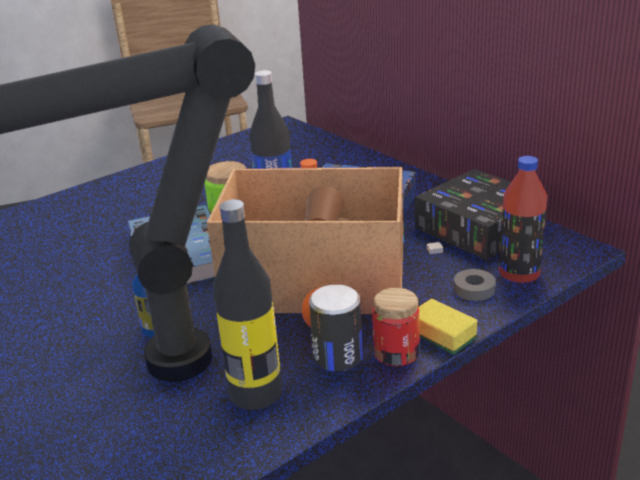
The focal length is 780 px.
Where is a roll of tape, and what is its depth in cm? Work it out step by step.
Location: (477, 290)
Edges: (454, 285), (494, 285)
Size in the image = 494 - 454 = 40 px
Physical size ≈ 6.5 cm
Distance from the camera = focal length * physical size / size in the image = 780 * 6.5 / 40 = 126.8 cm
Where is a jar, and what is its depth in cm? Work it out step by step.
Location: (396, 327)
Edges: (396, 288), (396, 365)
Size in the image = 365 - 288 = 77 px
Physical size ≈ 11.2 cm
Distance from the camera = focal length * physical size / size in the image = 780 * 11.2 / 77 = 113.5 cm
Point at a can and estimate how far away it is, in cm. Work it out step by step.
Location: (336, 328)
Edges: (334, 285), (337, 371)
Size in the image = sqrt((337 - 334)^2 + (371 - 285)^2) = 86 px
Physical size ≈ 12.5 cm
Distance from the camera = focal length * physical size / size in the image = 780 * 12.5 / 86 = 113.4 cm
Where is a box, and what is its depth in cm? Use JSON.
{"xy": [465, 212], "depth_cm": 141.1}
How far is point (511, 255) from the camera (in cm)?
130.9
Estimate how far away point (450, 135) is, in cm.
173.4
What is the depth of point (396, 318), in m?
1.105
